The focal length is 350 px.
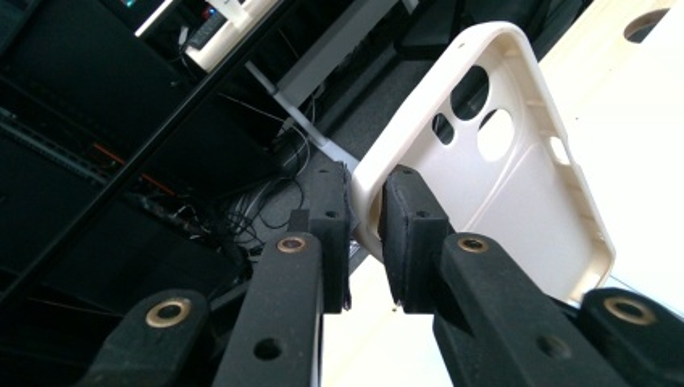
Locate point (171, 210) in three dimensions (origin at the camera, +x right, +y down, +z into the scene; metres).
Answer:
(-0.768, 0.073, 1.582)

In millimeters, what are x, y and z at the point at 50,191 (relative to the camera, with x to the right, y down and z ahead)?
(-821, -9, 981)

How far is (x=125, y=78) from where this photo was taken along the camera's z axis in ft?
4.014

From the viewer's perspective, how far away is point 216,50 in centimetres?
105.1

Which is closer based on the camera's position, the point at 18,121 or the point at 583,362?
the point at 583,362

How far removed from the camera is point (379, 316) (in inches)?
14.54

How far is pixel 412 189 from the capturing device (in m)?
0.093

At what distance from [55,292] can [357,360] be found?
3.442 ft

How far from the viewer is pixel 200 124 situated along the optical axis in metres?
1.378

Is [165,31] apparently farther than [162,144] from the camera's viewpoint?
Yes

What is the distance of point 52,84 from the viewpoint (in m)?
1.212

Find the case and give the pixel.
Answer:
(499, 162)

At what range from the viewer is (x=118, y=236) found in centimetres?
113.2

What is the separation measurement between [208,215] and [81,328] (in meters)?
0.763

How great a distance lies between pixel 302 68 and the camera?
4.866 ft

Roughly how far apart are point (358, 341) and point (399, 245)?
1.032 feet

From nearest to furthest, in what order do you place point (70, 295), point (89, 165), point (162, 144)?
point (162, 144)
point (70, 295)
point (89, 165)

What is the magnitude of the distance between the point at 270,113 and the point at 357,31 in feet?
1.772
